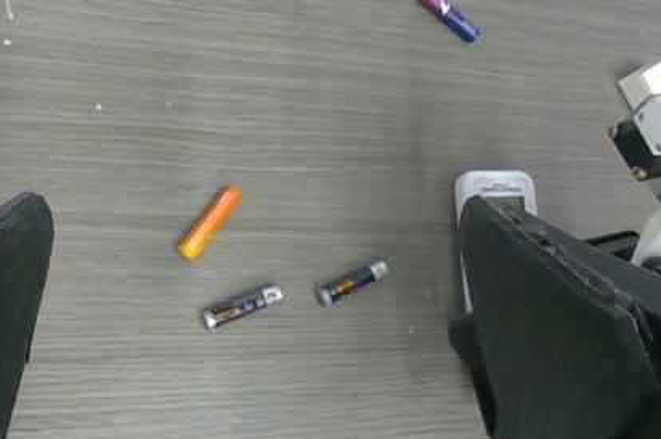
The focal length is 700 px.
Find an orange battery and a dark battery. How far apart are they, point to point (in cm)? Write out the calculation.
Orange battery: pixel (193, 244), depth ~ 34.9 cm
Dark battery: pixel (358, 279), depth ~ 37.4 cm
Gap across the image ~ 8.9 cm
Depth gap = 37.4 - 34.9 = 2.5 cm
Total distance = sqrt(gap across the image**2 + depth gap**2) = sqrt(8.9**2 + 2.5**2) = 9.2 cm
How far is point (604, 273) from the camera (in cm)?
9.9
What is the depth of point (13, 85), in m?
0.347
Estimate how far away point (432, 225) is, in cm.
40.5
